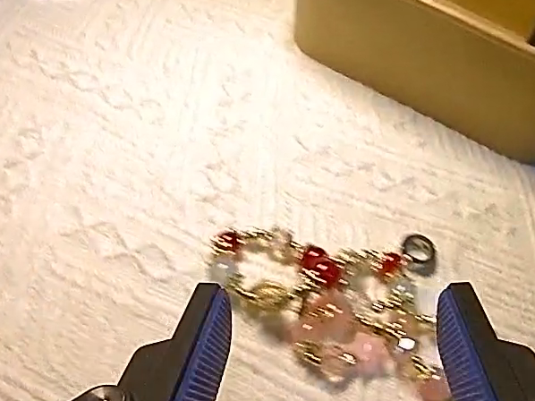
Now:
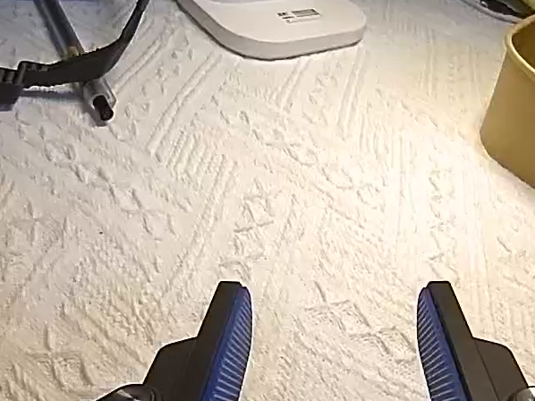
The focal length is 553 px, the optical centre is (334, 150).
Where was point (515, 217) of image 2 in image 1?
[322, 113]
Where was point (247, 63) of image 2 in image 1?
[49, 2]
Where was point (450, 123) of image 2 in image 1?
[259, 25]
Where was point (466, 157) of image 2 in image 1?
[272, 58]
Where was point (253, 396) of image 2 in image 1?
[2, 328]
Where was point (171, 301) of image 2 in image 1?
out of view
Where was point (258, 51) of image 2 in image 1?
out of view
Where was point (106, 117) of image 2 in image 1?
out of view
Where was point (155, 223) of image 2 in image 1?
out of view
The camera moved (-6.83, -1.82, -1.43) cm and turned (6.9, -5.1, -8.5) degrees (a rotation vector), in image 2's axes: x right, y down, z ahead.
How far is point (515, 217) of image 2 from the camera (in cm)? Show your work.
Same point in image 1: (322, 113)
Lens distortion: too large to triangulate
Depth: about 24.6 cm
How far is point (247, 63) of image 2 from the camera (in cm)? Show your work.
Same point in image 1: (49, 2)
Lens distortion: too large to triangulate
Depth: about 28.5 cm
